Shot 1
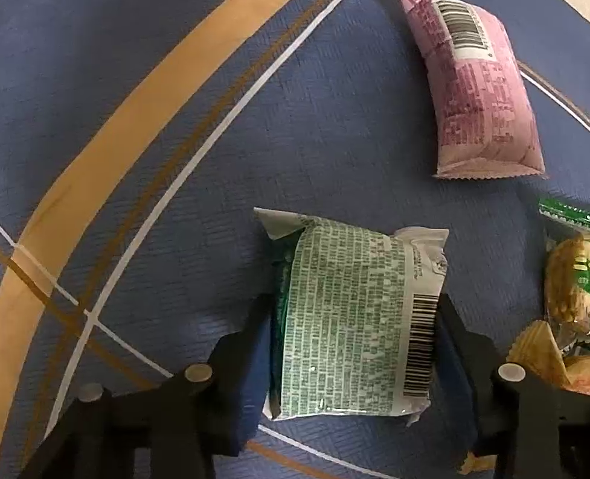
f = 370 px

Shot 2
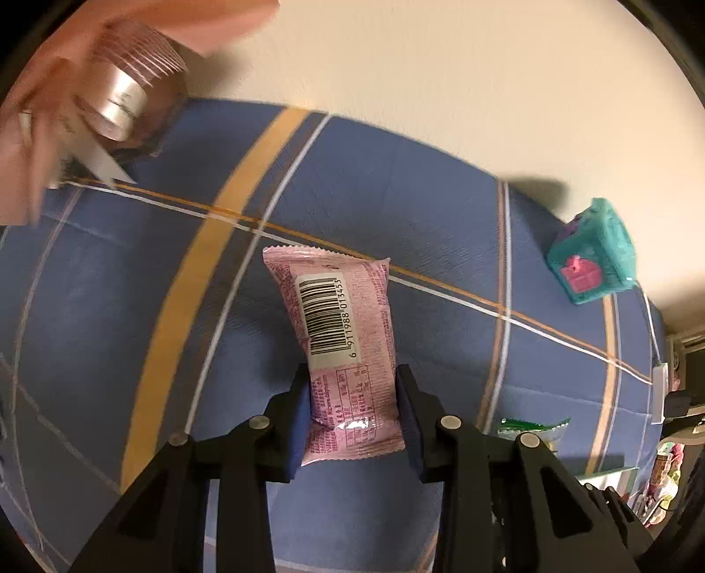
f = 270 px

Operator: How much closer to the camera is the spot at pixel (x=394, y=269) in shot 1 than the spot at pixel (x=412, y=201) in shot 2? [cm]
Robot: 10.0
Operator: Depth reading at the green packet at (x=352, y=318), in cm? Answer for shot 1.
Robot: 10.3
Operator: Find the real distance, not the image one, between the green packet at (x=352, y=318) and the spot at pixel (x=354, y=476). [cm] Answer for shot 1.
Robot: 7.0
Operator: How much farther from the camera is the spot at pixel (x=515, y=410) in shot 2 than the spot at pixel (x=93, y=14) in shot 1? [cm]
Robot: 3.0
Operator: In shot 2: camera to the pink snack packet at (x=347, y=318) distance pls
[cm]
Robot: 11.0
